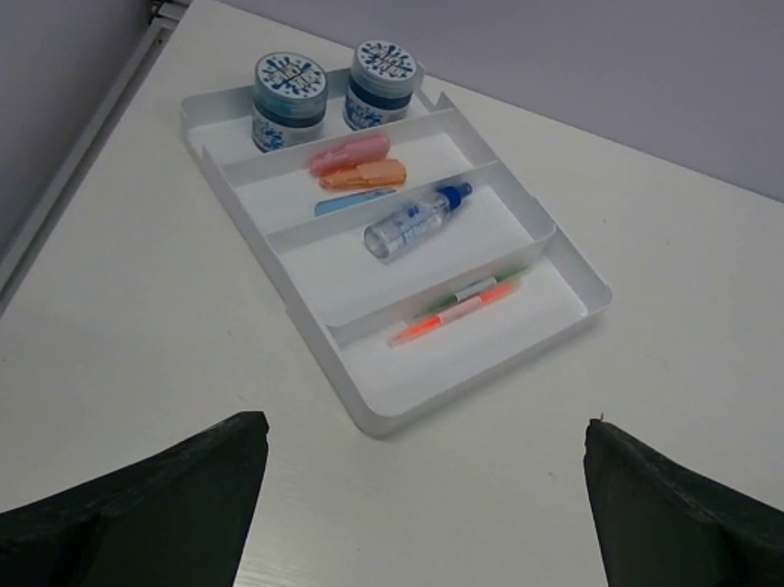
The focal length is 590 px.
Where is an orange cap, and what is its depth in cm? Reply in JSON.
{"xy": [388, 172], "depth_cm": 56.8}
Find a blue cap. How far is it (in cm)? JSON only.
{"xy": [453, 192], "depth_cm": 56.5}
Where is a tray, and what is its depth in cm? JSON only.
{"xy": [348, 301], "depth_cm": 49.8}
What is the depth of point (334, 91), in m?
0.602
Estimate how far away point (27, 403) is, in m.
0.391
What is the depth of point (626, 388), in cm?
55.1
